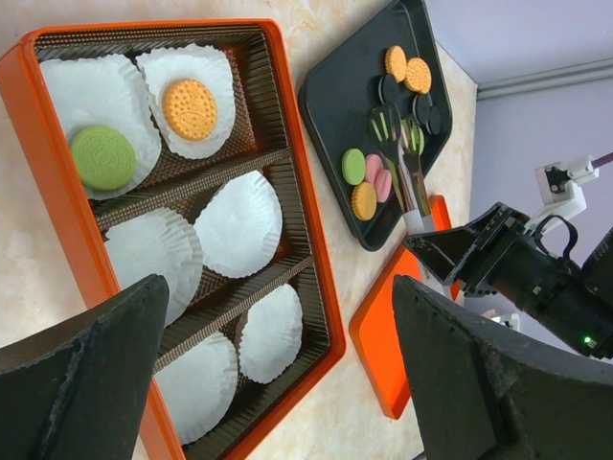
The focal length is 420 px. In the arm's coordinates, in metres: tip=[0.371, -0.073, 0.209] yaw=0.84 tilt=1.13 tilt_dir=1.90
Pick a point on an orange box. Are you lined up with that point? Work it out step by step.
Orange box: pixel (18, 77)
Spot straight below the gripper: (106, 268)
Error right in the image ≈ -0.048 m
Error up in the image ≈ 0.102 m
Image right, in the arm's axes = (cos(yaw), sin(yaw)) = (cos(0.84), sin(0.84)) = (0.667, 0.745)
Image up, in the arm's axes = (-sin(yaw), cos(yaw)) = (-0.745, 0.667)
Move = error right × image right + error up × image up = -0.048 × (0.667, 0.745) + 0.102 × (-0.745, 0.667) = (-0.108, 0.032) m
Target = tip + move = (0.371, -0.073) + (-0.108, 0.032) = (0.263, -0.041) m
Distance to move = √((-0.108)² + 0.032²) = 0.113 m
Lined up (within 0.02 m)? 0.113 ≥ 0.02, so no
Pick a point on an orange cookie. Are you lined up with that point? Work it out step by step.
Orange cookie: pixel (191, 109)
Spot straight below the gripper: (106, 268)
Error right in the image ≈ 0.078 m
Error up in the image ≈ 0.121 m
Image right, in the arm's axes = (cos(yaw), sin(yaw)) = (cos(0.84), sin(0.84)) = (0.667, 0.745)
Image up, in the arm's axes = (-sin(yaw), cos(yaw)) = (-0.745, 0.667)
Move = error right × image right + error up × image up = 0.078 × (0.667, 0.745) + 0.121 × (-0.745, 0.667) = (-0.038, 0.139) m
Target = tip + move = (0.371, -0.073) + (-0.038, 0.139) = (0.333, 0.066) m
Distance to move = √((-0.038)² + 0.139²) = 0.144 m
Lined up (within 0.02 m)? 0.144 ≥ 0.02, so no
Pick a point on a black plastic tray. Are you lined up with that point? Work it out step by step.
Black plastic tray: pixel (340, 86)
Spot straight below the gripper: (106, 268)
Error right in the image ≈ 0.299 m
Error up in the image ≈ 0.206 m
Image right, in the arm's axes = (cos(yaw), sin(yaw)) = (cos(0.84), sin(0.84)) = (0.667, 0.745)
Image up, in the arm's axes = (-sin(yaw), cos(yaw)) = (-0.745, 0.667)
Move = error right × image right + error up × image up = 0.299 × (0.667, 0.745) + 0.206 × (-0.745, 0.667) = (0.046, 0.360) m
Target = tip + move = (0.371, -0.073) + (0.046, 0.360) = (0.417, 0.287) m
Distance to move = √(0.046² + 0.360²) = 0.363 m
Lined up (within 0.02 m)? 0.363 ≥ 0.02, so no
